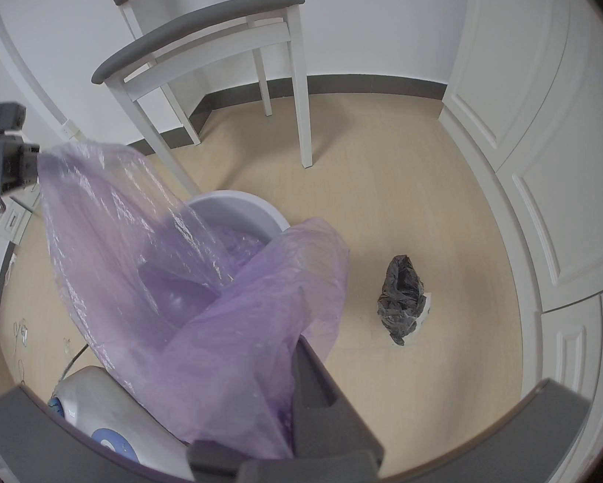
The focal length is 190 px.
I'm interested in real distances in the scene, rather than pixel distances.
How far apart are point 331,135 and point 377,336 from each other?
629mm

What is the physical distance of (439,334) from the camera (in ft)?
1.152

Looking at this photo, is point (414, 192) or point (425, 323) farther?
point (414, 192)

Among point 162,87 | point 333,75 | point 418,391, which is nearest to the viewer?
point 418,391

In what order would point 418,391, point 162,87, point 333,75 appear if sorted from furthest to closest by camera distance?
point 333,75, point 162,87, point 418,391

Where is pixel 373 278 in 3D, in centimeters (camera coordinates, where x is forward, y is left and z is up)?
(41.6, -16.1, -8.2)

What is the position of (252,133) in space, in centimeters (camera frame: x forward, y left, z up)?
(66.3, 18.3, 41.9)

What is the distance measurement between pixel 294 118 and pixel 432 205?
59.7cm

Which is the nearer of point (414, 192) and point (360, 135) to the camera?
point (414, 192)

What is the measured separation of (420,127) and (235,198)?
797mm

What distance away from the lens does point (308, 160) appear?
53.9 centimetres

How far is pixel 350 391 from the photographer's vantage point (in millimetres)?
322

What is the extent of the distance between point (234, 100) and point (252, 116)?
0.618 feet

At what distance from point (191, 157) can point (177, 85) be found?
31.0 centimetres

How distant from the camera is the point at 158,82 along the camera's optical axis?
20.8 centimetres

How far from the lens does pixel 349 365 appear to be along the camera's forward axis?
34.5 centimetres

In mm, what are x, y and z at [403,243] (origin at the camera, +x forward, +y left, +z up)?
(443, -250, -7)

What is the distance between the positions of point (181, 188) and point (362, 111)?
0.772 meters

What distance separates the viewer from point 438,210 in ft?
1.553

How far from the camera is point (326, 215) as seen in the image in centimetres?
48.9

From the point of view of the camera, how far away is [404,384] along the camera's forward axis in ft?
1.041

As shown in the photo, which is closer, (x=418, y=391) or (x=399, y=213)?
(x=418, y=391)

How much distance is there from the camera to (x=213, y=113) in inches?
30.40
